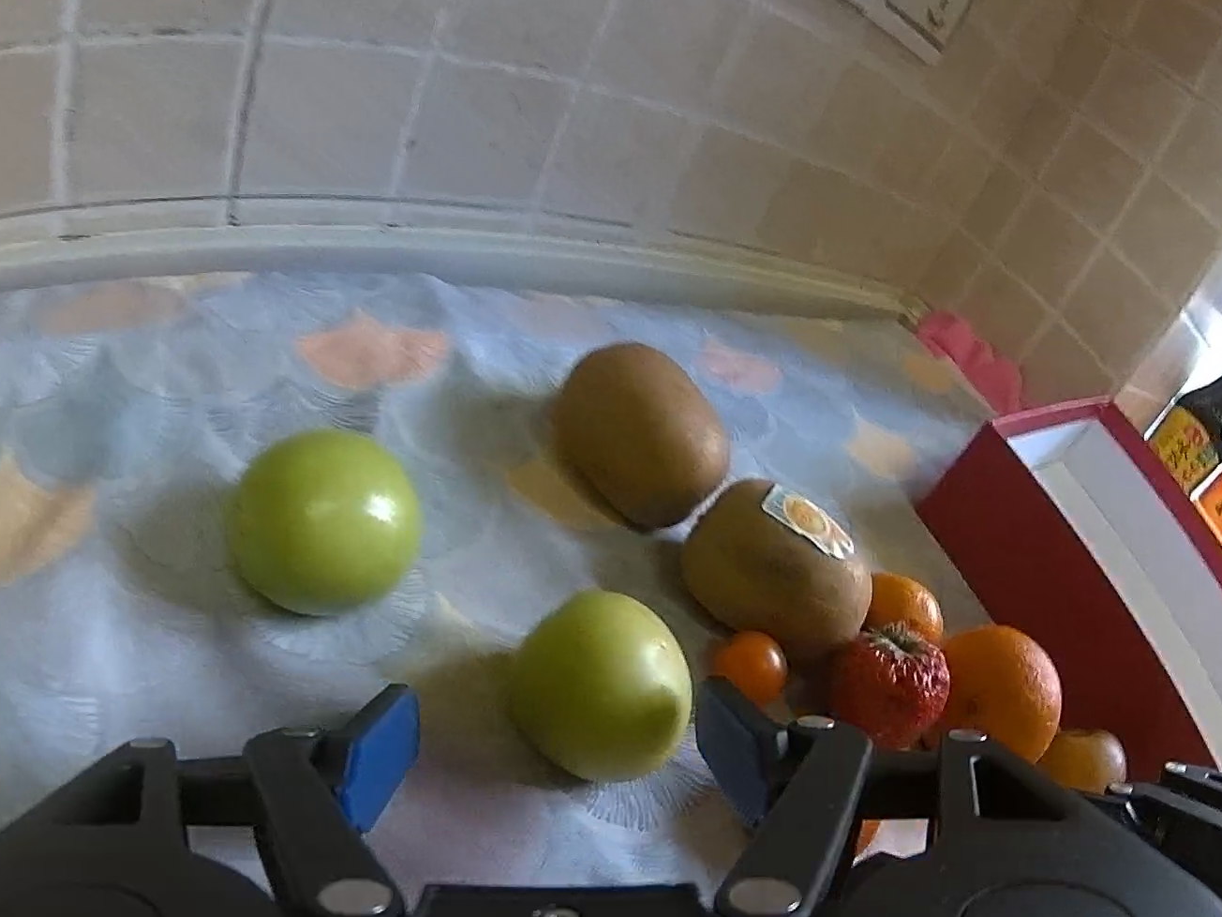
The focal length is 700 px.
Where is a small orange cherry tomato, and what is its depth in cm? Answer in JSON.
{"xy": [751, 659], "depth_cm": 20.8}
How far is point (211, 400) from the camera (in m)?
0.208
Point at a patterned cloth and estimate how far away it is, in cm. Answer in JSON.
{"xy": [22, 592], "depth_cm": 14.5}
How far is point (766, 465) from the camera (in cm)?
30.7
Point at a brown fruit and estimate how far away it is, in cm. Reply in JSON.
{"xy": [631, 423], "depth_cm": 23.2}
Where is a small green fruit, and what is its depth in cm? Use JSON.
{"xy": [323, 516], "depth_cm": 16.1}
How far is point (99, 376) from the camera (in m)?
0.192
